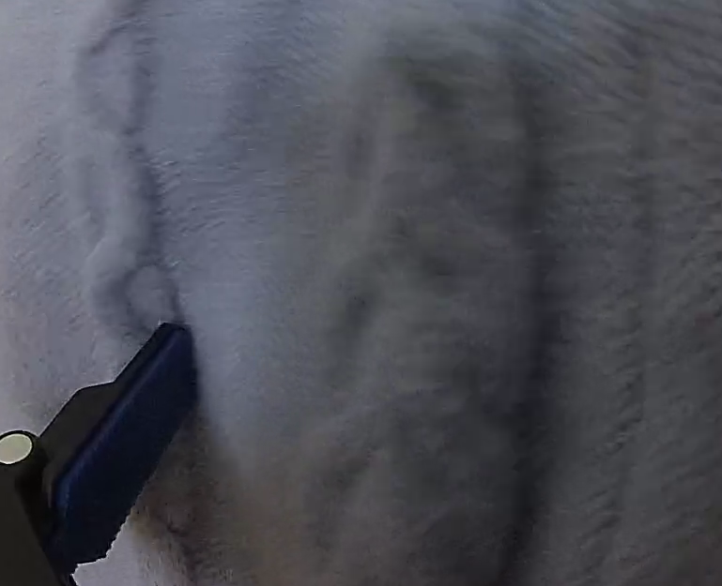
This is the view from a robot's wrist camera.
[request] From this vantage point, how far off is the point at (135, 49)? Tell me briefly.
[reply] Close to 121 millimeters.
[request] At what distance from the camera does the point at (484, 538) appear? Tell me briefly.
[reply] Looks like 95 millimeters.
[request] Need depth of the point at (428, 483) from the camera. Answer in a sentence.
[reply] Its depth is about 97 millimeters.
[request] I'd like to know the distance between the point at (484, 538) and the point at (135, 49). Tell me briefly.
[reply] About 128 millimeters.
